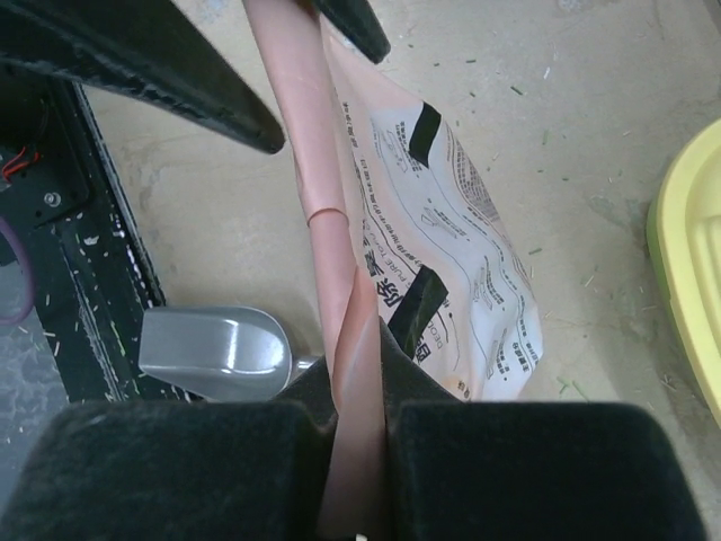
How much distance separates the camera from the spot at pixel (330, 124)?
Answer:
3.7 inches
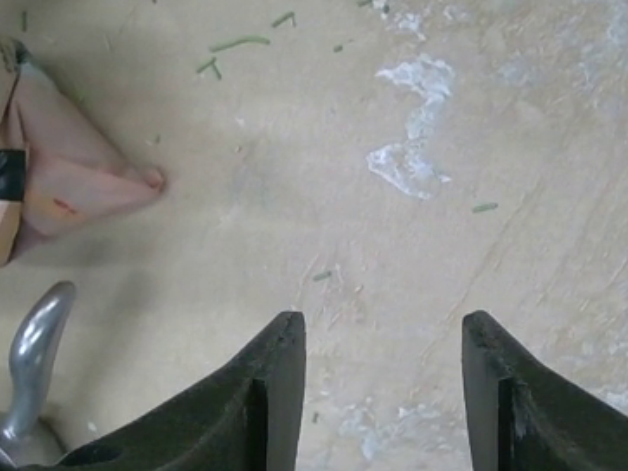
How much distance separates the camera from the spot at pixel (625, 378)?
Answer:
10.6 inches
